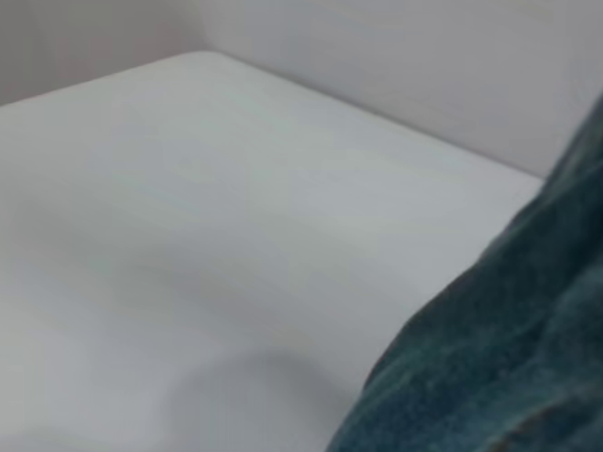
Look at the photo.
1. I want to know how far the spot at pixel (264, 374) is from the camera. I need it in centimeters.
34.8
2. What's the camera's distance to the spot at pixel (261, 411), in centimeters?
32.9
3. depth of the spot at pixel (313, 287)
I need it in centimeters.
40.0
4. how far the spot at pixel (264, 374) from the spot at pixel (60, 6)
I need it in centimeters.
67.3
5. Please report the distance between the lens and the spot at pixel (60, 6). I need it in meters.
0.901
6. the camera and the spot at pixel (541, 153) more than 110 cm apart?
No.
